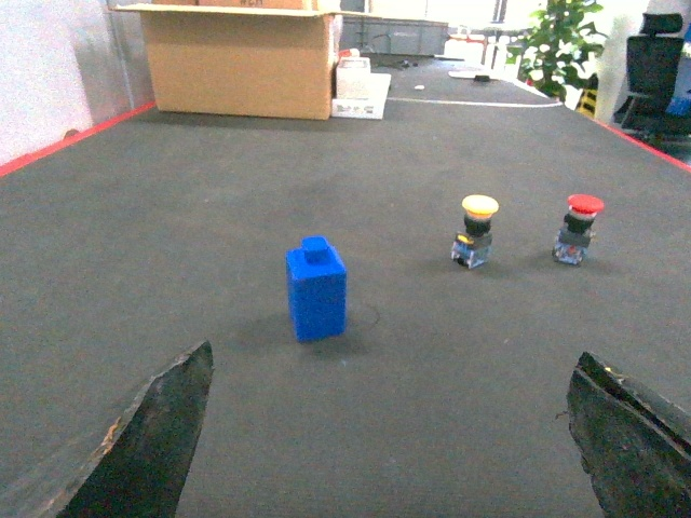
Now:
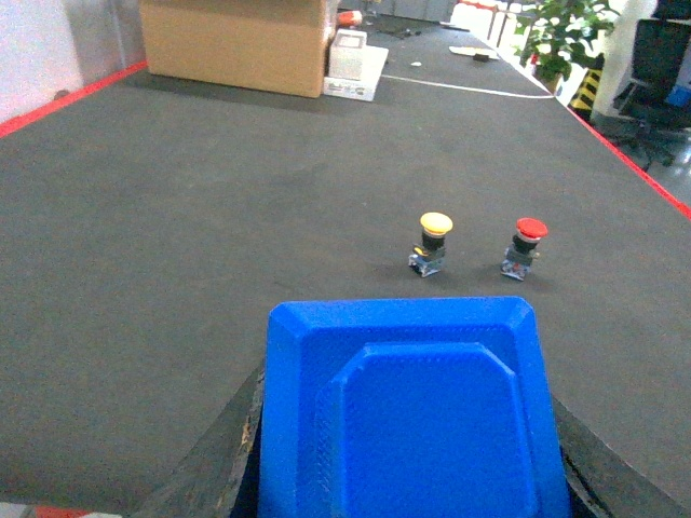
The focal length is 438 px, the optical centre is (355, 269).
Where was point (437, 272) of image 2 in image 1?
[485, 263]
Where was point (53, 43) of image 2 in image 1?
[62, 84]
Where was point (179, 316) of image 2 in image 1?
[203, 324]
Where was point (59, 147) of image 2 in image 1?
[69, 177]
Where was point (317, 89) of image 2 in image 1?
[326, 110]
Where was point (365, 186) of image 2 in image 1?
[389, 190]
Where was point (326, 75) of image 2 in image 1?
[334, 97]
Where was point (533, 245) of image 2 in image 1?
[589, 223]
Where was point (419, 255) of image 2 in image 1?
[464, 243]
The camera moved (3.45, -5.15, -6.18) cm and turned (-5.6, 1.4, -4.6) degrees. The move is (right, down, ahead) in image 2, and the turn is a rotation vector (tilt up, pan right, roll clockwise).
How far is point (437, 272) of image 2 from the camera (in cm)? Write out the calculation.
Same point in image 1: (485, 263)
Lens distortion: small
With the camera's turn undone = (485, 263) rotated by (5.6, -1.4, 4.6) degrees = (476, 230)
Shift in y = 230 − 272 = -42 px
Pixels from centre = 230 − 269 = -39 px
Depth = (focal length × move down − pixels from centre × move ahead) ÷ shift = (438 × (-5.15) − (-39) × (-6.18)) ÷ (-42) = (-2255.7 − 241.02) ÷ (-42) = -2496.72 ÷ (-42) = 59.4 cm
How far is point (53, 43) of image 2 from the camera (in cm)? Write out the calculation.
Same point in image 1: (62, 84)
Lens distortion: small
With the camera's turn undone = (62, 84) rotated by (5.6, -1.4, 4.6) degrees = (49, 2)
Shift in y = 2 − 43 = -41 px
Pixels from centre = 2 − 269 = -267 px
Depth = (focal length × move down − pixels from centre × move ahead) ÷ shift = (438 × (-5.15) − (-267) × (-6.18)) ÷ (-41) = (-2255.7 − 1650.06) ÷ (-41) = -3905.76 ÷ (-41) = 95.3 cm
